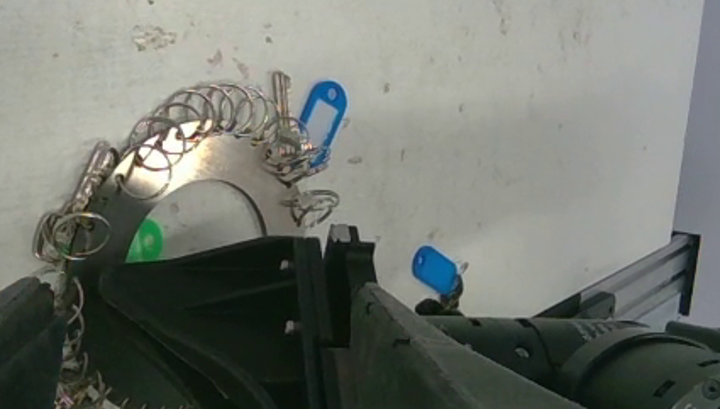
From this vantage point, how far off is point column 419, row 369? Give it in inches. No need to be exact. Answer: 4 inches
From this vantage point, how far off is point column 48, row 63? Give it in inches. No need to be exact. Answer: 10 inches
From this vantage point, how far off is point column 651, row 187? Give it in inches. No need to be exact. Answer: 30 inches
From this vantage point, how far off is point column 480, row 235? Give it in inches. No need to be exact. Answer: 21 inches
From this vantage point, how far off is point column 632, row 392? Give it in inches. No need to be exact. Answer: 9 inches
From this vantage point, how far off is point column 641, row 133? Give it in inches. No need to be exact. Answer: 28 inches
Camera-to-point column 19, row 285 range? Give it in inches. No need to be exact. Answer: 5 inches
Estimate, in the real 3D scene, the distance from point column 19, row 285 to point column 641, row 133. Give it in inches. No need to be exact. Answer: 26 inches
